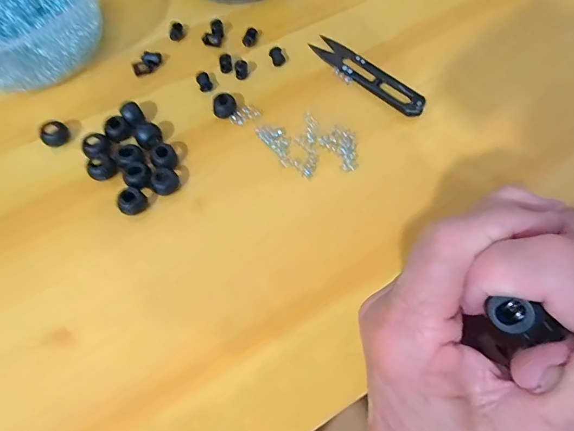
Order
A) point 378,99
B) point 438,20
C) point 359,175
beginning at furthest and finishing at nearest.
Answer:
point 438,20, point 378,99, point 359,175

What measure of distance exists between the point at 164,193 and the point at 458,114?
0.212 m

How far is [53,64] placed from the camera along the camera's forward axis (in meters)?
0.286

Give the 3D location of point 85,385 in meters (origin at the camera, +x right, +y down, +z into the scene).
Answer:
(-0.110, 0.093, 0.222)

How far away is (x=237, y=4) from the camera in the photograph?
333 millimetres

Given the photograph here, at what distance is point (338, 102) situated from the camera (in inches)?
11.55

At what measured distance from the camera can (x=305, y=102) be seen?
0.294 meters

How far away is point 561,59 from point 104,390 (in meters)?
0.413

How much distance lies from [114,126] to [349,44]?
18.5cm

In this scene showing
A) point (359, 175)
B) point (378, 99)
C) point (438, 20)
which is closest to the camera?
point (359, 175)

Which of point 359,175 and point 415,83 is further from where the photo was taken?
point 415,83

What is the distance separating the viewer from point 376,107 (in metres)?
0.294

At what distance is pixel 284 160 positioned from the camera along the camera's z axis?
0.269 m

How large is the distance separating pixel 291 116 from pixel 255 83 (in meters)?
0.041

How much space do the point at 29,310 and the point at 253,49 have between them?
23.6 centimetres

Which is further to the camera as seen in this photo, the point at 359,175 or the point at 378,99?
the point at 378,99

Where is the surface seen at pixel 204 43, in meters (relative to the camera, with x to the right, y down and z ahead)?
(-0.063, -0.133, 0.313)

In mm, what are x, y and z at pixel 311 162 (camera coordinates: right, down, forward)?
(16, -35, 270)

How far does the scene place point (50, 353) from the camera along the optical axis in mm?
223

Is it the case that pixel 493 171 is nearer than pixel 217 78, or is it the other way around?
pixel 493 171

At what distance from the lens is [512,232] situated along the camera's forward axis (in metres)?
0.131

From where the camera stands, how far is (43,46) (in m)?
0.284

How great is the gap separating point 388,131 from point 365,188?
0.050 m
